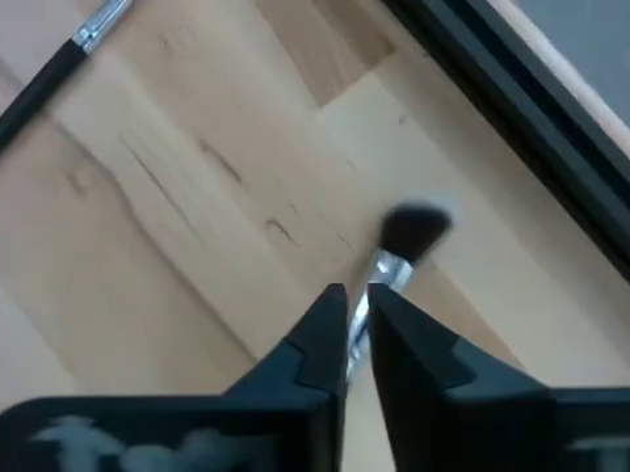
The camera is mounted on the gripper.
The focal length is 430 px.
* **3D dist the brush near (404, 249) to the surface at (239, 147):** 7.3 cm
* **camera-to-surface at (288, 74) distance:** 16.6 cm
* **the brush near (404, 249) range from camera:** 15.2 cm
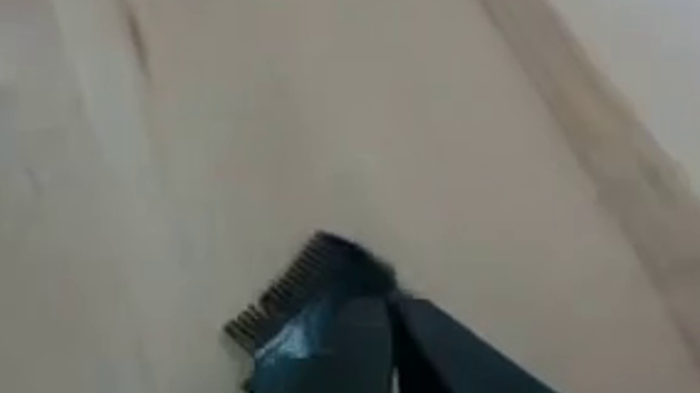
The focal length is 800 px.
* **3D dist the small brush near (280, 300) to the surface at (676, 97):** 8.0 cm
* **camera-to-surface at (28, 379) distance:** 12.2 cm
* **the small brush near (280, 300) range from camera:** 12.8 cm
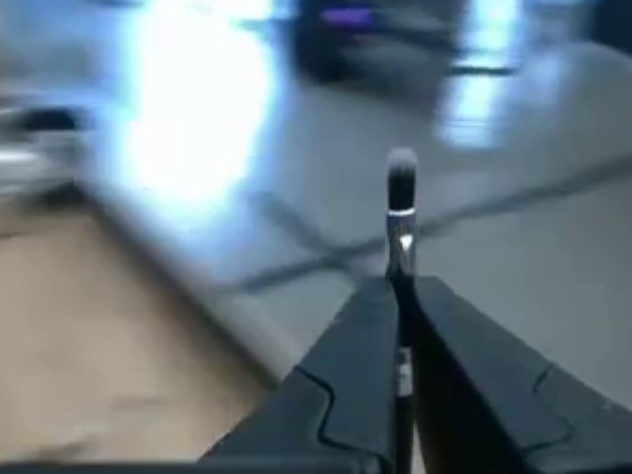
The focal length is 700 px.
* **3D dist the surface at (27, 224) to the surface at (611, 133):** 338.2 cm
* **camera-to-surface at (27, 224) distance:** 55.3 cm
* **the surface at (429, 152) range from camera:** 295.4 cm
